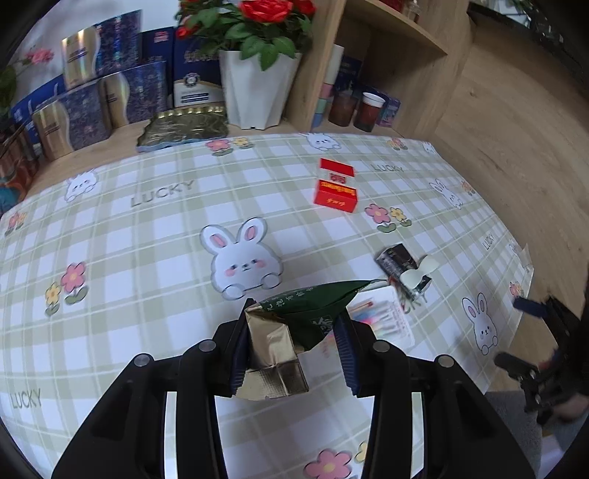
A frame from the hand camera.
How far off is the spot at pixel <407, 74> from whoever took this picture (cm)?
52.6

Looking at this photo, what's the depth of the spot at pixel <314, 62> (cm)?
35.1

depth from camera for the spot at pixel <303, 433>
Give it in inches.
5.3

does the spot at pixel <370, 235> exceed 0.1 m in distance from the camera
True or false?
True.

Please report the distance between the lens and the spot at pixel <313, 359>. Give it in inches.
7.0

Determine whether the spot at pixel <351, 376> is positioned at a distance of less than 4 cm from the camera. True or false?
False.

